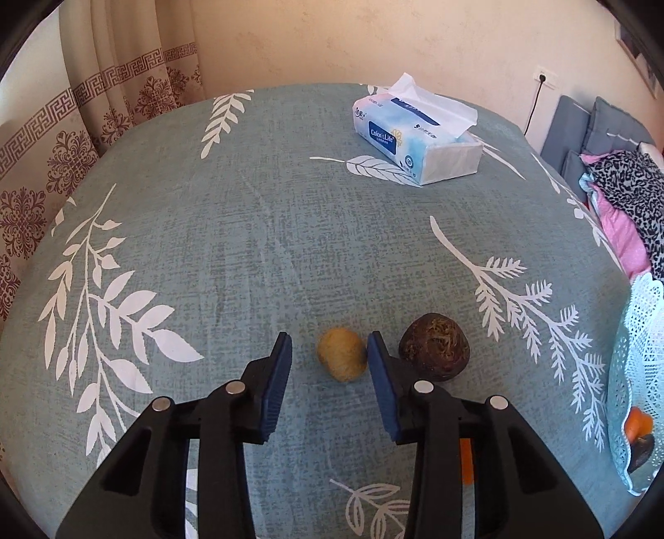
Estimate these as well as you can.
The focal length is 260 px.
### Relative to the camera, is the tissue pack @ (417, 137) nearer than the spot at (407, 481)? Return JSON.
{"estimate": false}

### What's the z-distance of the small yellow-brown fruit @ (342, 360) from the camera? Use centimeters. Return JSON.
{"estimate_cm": 12.0}

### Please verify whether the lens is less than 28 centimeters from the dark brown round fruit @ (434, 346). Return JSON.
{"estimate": true}

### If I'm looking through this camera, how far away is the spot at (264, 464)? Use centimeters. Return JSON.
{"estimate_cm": 10.2}

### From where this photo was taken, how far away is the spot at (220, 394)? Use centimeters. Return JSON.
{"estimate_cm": 6.9}

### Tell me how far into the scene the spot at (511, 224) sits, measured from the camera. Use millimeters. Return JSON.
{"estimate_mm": 197}

